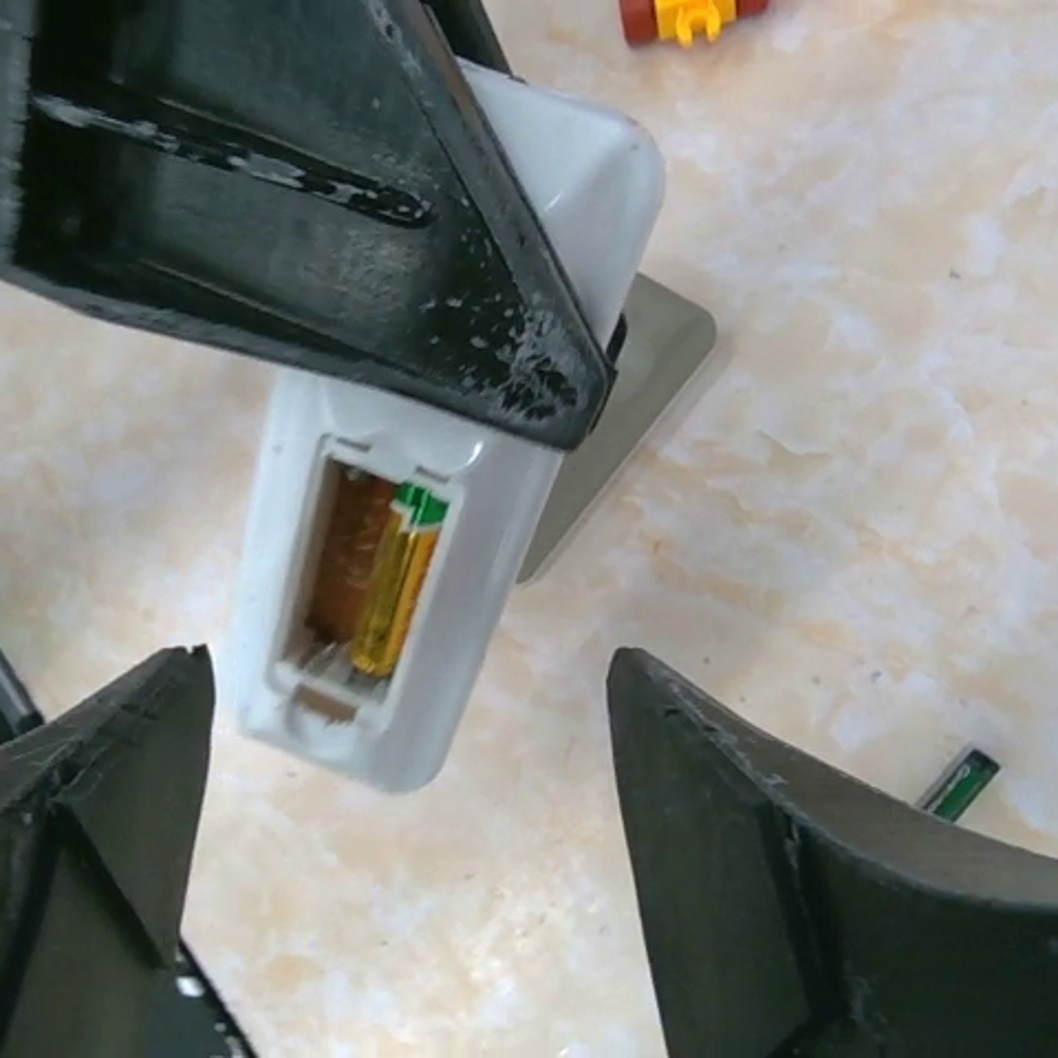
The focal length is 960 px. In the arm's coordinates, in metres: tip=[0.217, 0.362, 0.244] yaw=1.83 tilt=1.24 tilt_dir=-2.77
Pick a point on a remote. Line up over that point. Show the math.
Remote: at (490, 530)
Going straight down, the gripper lands at: (448, 694)
Gap right in the image ≈ 0.014 m
Gap up in the image ≈ 0.021 m
Image right, in the arm's axes = (cos(yaw), sin(yaw)) = (cos(1.83), sin(1.83)) = (-0.256, 0.967)
Image up, in the arm's axes = (-sin(yaw), cos(yaw)) = (-0.967, -0.256)
Move = gap right * image right + gap up * image up = 0.014 * (-0.256, 0.967) + 0.021 * (-0.967, -0.256) = (-0.024, 0.008) m
Goal = tip + move = (0.217, 0.362) + (-0.024, 0.008) = (0.193, 0.370) m
Length of the move = sqrt((-0.024)^2 + 0.008^2) = 0.025 m
Lined up to begin with (within 0.02 m)? 0.025 >= 0.02, so no
